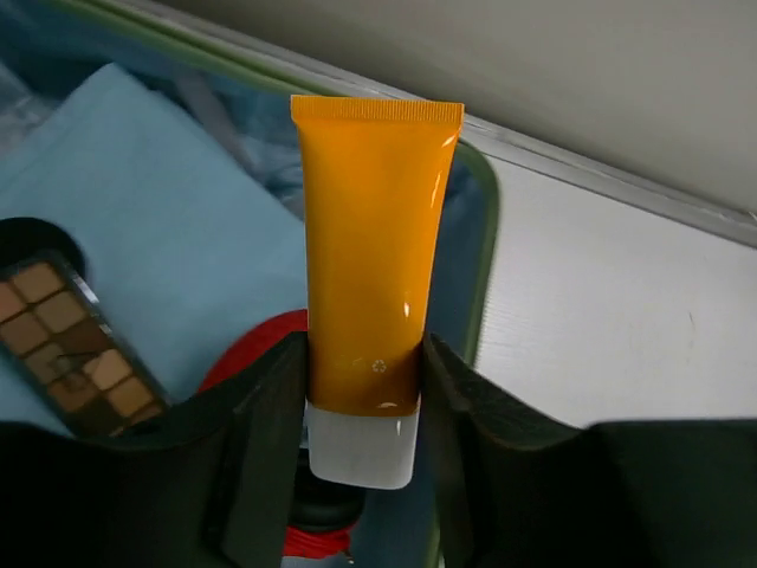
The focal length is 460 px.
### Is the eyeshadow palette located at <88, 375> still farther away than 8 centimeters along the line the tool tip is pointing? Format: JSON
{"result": false}

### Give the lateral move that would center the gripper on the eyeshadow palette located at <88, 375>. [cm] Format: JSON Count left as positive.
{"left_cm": 16.3}

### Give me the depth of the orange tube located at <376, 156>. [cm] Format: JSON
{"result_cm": 11.6}

